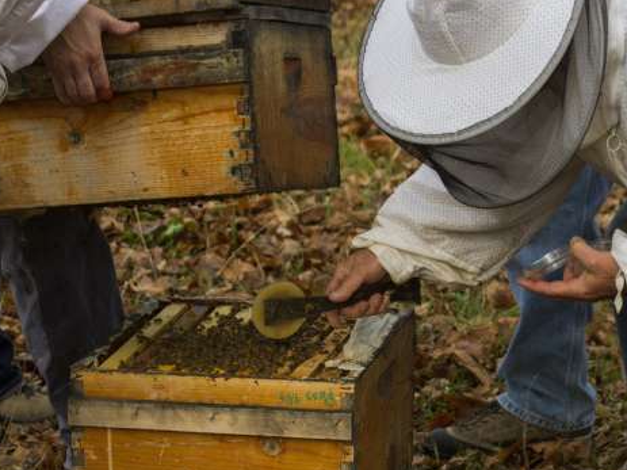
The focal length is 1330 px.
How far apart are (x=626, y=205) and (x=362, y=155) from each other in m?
3.58

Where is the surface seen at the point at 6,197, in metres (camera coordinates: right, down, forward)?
(-0.76, -0.09, 3.31)

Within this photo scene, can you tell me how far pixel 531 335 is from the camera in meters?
4.16

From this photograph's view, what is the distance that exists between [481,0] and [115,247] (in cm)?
391

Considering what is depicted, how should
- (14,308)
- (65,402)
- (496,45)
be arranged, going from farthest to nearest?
(14,308) > (65,402) > (496,45)

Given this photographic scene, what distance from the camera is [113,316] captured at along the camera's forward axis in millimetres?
4168

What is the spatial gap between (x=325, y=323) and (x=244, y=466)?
60cm

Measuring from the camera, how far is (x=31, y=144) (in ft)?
10.8

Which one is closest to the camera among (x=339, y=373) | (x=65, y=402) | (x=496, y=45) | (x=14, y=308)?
(x=496, y=45)

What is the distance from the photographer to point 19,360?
5.21 metres

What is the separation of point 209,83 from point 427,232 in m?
0.63

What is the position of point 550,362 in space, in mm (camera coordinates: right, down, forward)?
(746, 400, 4165)

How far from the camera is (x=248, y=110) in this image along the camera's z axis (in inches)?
122

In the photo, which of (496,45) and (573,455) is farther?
(573,455)

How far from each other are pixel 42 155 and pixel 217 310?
785mm

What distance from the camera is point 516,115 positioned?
2.73 m

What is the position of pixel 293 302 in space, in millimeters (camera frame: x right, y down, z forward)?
(-51, 170, 3339)

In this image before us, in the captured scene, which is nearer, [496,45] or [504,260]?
[496,45]

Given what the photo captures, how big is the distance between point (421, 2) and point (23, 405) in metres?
2.58

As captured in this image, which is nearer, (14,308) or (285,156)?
(285,156)

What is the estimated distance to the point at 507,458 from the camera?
4.18 meters

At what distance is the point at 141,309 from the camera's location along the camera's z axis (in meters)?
3.76

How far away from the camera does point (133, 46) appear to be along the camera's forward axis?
3155mm
